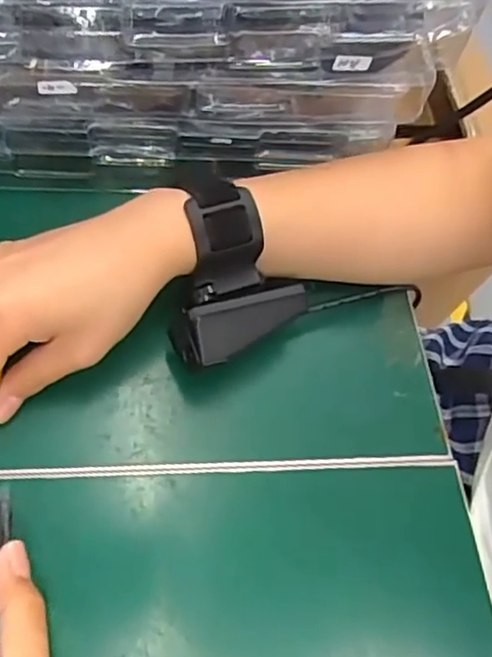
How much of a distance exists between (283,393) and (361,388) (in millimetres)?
42

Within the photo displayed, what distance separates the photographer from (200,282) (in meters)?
0.311

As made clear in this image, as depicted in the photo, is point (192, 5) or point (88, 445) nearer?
point (192, 5)

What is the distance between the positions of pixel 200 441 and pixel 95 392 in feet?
0.196

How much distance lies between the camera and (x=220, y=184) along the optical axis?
303 mm

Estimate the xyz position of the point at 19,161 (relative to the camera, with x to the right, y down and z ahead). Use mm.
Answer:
(-133, -98, 348)

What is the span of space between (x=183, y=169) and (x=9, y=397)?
0.166m

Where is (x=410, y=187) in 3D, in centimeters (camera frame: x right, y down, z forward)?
(8.4, -7.5, 34.2)

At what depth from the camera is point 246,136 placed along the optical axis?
35.1 centimetres

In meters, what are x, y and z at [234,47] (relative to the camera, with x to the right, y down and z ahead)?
(-0.006, -0.140, 0.303)

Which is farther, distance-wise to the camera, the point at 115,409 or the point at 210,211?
the point at 115,409

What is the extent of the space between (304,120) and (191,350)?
0.145m

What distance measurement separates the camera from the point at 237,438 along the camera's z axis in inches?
13.25

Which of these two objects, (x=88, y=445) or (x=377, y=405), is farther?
(x=377, y=405)

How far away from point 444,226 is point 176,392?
0.545ft

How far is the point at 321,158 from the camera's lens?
0.372 metres

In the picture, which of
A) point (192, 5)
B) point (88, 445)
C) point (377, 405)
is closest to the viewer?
point (192, 5)

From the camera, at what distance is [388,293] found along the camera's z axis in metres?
0.371

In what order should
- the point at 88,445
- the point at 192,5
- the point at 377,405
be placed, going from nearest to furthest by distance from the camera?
the point at 192,5 < the point at 88,445 < the point at 377,405

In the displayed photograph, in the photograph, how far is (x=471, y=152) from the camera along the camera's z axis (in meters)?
0.352

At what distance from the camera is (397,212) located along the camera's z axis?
13.45 inches

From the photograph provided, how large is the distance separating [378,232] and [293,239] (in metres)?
0.047

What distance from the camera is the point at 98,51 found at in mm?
297
